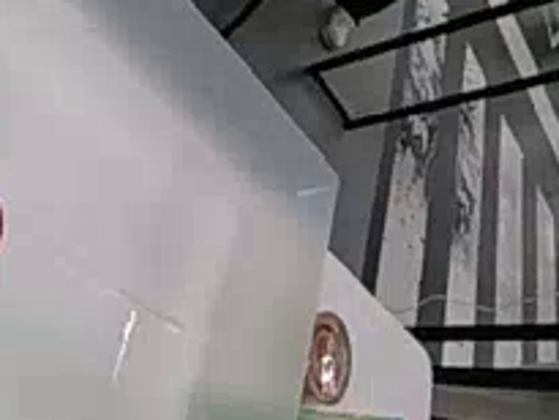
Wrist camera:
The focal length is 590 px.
sensor-to-point at (279, 375) distance: 37 cm.
farthest of the point at (396, 151) and the point at (514, 252): The point at (514, 252).
the point at (323, 23) depth from viewpoint: 236 cm.
the point at (260, 50) distance from the point at (514, 252): 275 cm.
depth at the point at (260, 50): 199 cm.
depth of the point at (17, 309): 31 cm.
depth of the point at (549, 99): 575 cm.
straight-line distance the point at (323, 23) to the point at (396, 151): 74 cm.
